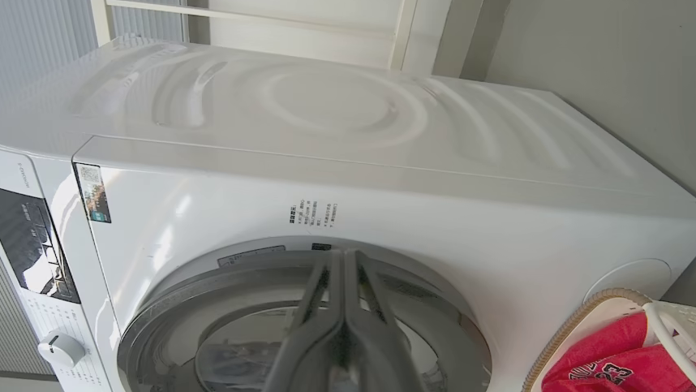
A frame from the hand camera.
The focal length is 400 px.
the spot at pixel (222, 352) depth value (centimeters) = 51.8
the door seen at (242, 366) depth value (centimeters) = 53.7
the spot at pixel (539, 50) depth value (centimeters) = 87.7
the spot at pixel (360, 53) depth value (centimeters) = 120.8
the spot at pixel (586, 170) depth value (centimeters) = 46.5
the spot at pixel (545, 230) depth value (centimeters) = 42.2
